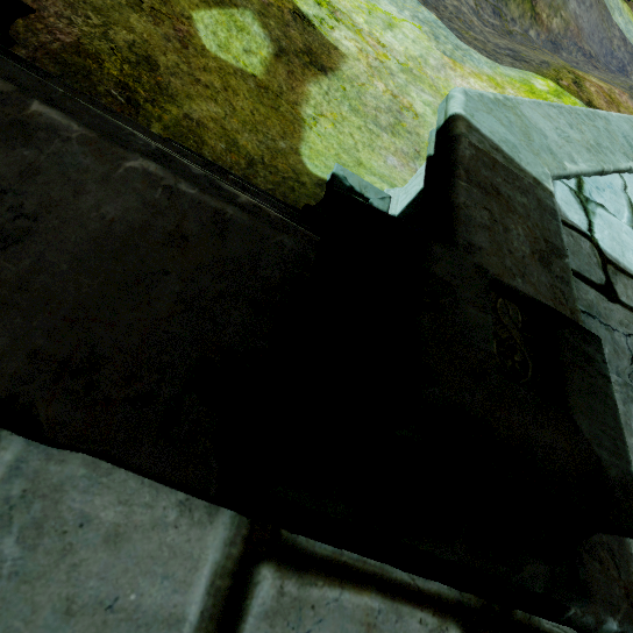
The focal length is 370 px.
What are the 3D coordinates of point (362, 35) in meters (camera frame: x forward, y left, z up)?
(4.79, -0.55, 3.50)

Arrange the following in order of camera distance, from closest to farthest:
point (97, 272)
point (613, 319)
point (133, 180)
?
point (97, 272) → point (133, 180) → point (613, 319)

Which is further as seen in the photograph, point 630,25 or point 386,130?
point 630,25

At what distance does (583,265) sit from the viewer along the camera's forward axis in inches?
77.8

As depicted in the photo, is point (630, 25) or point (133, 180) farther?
point (630, 25)

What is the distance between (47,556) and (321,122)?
11.1 feet

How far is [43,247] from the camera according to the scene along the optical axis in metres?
0.75

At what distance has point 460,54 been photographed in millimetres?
6648

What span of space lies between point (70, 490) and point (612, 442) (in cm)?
97

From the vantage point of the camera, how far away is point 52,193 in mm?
811

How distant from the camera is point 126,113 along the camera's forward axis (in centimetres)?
202

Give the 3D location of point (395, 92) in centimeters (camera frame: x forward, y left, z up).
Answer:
(436, -87, 254)

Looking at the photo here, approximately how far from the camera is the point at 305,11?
4.16 metres

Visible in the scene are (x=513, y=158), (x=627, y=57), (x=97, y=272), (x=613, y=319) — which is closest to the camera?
(x=97, y=272)

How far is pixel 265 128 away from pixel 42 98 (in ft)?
6.39

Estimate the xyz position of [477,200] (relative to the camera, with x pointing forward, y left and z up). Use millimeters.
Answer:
(1707, -707, 511)

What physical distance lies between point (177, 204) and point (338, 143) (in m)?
2.58

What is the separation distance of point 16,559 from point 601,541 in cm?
140

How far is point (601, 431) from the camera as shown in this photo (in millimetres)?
701

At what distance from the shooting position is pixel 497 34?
31.4 ft

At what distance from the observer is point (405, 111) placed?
423 cm

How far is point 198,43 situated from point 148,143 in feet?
6.90
